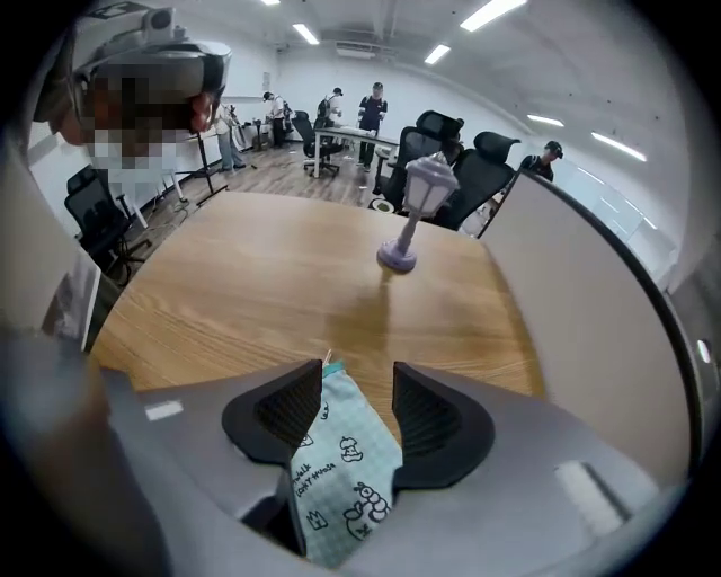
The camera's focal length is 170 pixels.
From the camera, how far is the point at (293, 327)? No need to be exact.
The depth is 21 cm.

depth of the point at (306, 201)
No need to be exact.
Roughly 41 cm from the viewpoint.

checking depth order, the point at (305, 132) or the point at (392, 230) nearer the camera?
The point at (392, 230), by the look of it.

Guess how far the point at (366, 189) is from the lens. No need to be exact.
254 cm.

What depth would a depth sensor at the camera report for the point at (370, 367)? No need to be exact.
19 cm, roughly.

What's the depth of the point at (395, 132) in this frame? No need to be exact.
384 cm, roughly.

